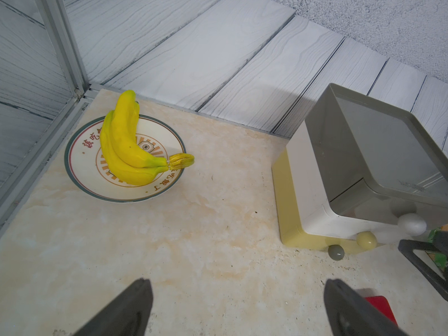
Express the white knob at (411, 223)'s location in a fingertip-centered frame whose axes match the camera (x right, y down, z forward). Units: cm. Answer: 23.0, 0.3, 14.6
